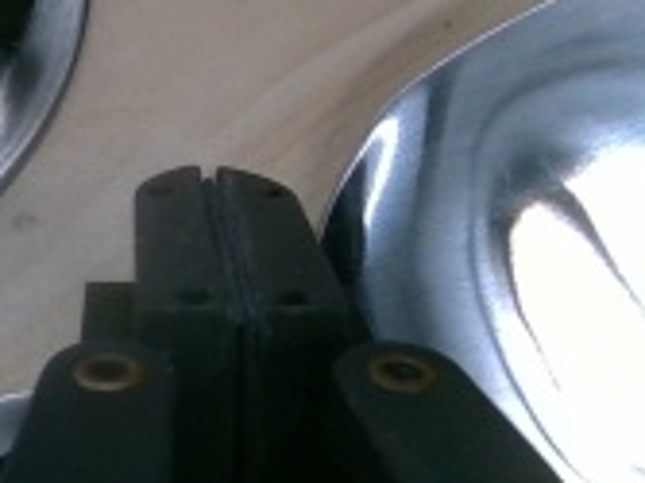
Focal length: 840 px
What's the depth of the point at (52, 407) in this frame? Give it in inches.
Roughly 2.5 in.

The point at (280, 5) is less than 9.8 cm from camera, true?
No.

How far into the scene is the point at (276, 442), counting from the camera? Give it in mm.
Roughly 79 mm.

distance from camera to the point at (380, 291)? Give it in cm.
Roughly 12.0 cm.

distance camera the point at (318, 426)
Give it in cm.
Roughly 7.8 cm.

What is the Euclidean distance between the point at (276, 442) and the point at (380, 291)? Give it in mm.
Roughly 44 mm.

